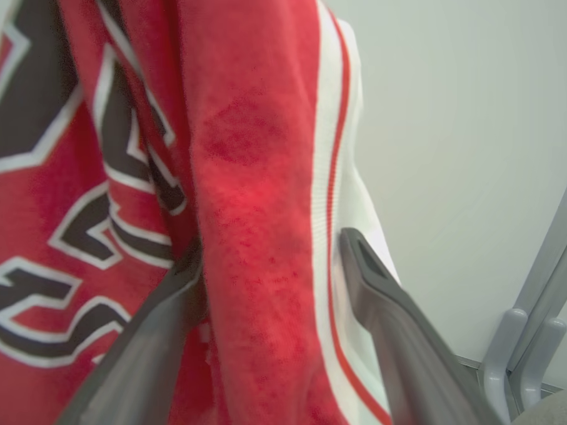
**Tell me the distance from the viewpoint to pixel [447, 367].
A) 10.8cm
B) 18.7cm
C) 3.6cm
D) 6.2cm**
D

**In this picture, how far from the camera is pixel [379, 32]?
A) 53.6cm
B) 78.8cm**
A

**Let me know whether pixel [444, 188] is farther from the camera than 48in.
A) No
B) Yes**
A

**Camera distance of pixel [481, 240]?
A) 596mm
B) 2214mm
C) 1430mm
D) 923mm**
A

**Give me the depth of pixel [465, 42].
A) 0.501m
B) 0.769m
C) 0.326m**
A

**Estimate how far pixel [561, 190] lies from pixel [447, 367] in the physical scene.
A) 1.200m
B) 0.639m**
B

